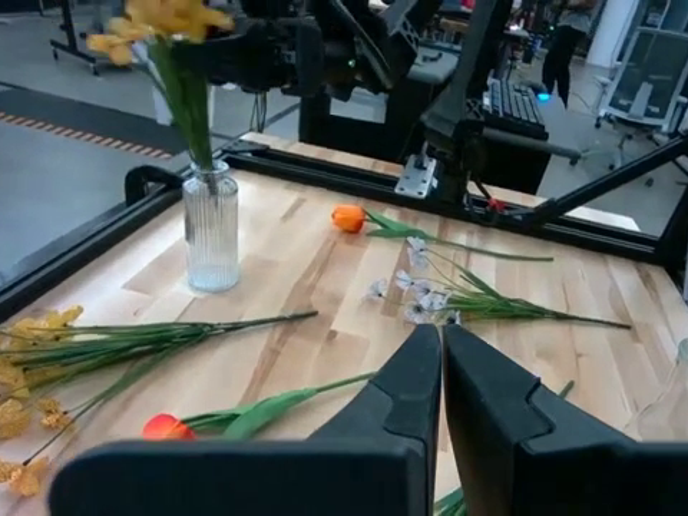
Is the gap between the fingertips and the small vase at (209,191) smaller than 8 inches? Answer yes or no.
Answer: No
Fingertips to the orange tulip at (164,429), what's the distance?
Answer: 28.6 centimetres
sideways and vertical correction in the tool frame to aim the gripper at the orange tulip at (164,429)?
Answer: 17.3 centimetres to the left, then 16.1 centimetres down
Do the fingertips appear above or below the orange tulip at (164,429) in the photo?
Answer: Above
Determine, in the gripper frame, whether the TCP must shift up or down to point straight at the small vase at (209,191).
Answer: Down
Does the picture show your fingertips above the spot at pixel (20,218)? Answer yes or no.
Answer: No
